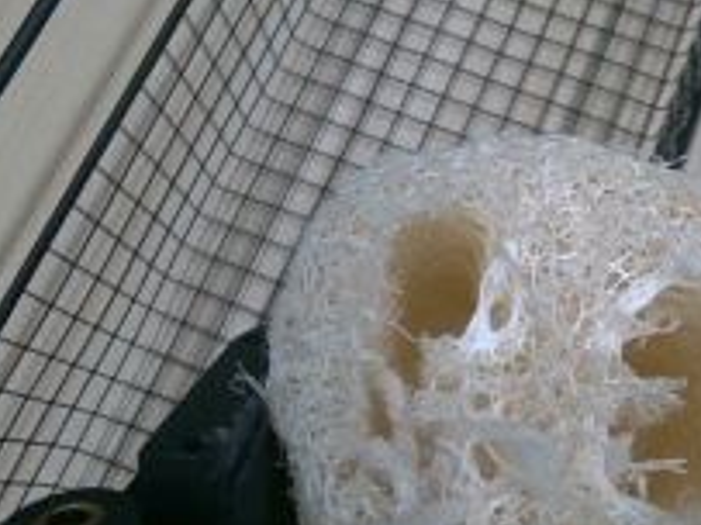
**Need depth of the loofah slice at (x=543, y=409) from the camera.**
0.064m

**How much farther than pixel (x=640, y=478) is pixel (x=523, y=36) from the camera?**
0.235m

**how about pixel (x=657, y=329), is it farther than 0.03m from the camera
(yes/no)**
Yes

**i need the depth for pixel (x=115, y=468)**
0.266m

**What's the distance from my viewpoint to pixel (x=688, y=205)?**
0.071m

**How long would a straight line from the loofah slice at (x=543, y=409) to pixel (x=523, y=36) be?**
0.262m

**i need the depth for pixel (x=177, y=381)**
0.272m

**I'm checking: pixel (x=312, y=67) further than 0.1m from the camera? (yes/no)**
Yes

